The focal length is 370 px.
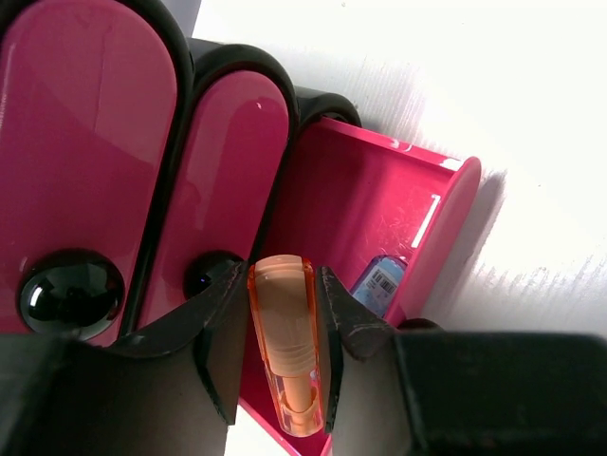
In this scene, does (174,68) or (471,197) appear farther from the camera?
(471,197)

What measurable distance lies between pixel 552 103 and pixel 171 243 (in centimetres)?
17.5

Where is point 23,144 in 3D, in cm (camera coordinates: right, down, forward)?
(-7.7, -2.5, 10.4)

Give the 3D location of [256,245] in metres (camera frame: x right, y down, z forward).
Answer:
(-0.020, 0.007, 0.188)

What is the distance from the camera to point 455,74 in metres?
0.191

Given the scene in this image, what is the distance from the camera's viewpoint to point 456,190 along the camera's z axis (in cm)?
14.8

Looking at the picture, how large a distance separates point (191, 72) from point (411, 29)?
14.1 centimetres

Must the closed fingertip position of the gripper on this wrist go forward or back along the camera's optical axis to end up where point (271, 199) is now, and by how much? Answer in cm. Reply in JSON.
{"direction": "forward", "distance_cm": 3.3}

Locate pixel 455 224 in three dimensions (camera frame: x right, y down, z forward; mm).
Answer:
(74, -3, 172)

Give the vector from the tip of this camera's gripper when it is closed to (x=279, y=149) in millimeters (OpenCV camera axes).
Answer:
(-3, -55, 23)

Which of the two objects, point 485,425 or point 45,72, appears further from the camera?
point 45,72

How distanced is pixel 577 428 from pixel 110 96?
131 millimetres

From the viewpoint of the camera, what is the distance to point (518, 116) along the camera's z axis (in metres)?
0.171

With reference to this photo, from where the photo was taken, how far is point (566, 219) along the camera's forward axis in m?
0.157

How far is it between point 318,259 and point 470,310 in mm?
87

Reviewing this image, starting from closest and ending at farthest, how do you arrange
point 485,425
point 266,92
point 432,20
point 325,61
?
point 485,425 < point 266,92 < point 432,20 < point 325,61

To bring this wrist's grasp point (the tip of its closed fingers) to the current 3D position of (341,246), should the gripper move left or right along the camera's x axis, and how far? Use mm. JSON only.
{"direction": "right", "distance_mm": 32}

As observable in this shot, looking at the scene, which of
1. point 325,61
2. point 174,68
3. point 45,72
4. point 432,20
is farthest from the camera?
point 325,61

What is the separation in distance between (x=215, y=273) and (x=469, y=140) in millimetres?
139

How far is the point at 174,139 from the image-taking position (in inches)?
5.37

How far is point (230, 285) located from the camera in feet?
0.396

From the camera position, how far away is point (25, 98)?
0.101 meters

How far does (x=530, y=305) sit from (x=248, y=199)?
0.135m

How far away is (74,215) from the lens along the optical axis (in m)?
0.120

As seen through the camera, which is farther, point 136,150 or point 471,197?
point 471,197

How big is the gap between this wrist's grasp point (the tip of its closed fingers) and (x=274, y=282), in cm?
1.0

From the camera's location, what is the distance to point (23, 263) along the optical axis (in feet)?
0.375
